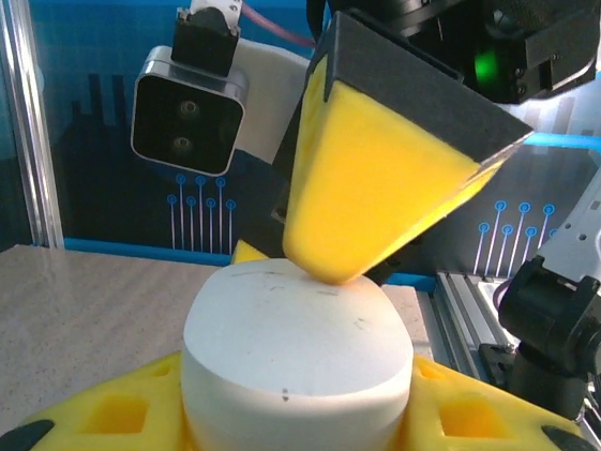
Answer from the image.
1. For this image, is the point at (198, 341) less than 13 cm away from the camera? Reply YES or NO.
YES
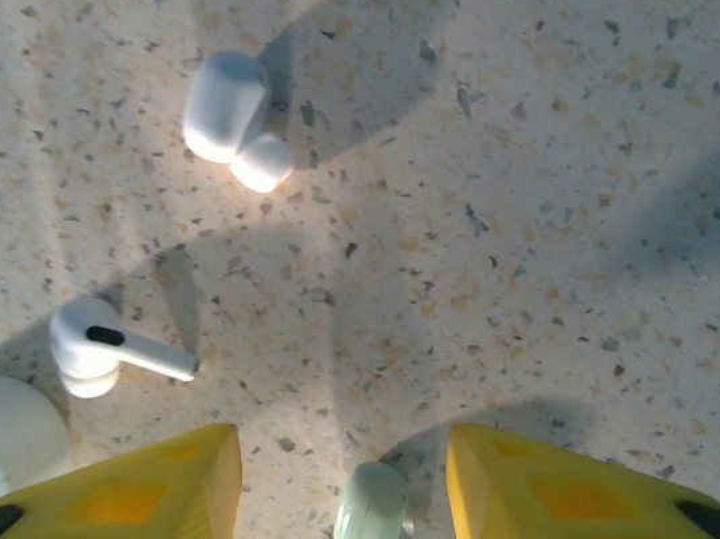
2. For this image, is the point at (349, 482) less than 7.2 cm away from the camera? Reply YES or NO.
NO
